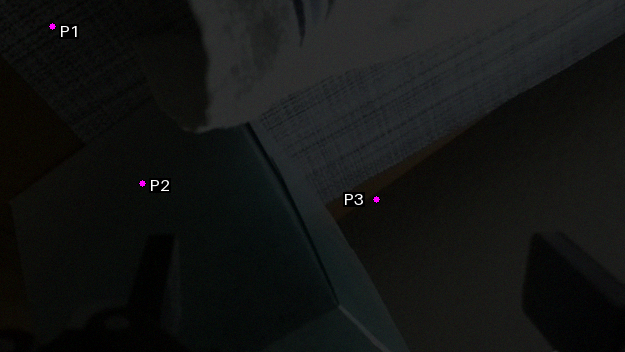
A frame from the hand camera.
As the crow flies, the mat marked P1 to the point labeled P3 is 31 cm.
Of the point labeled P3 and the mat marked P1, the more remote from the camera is the point labeled P3.
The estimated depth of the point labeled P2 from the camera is 25 cm.
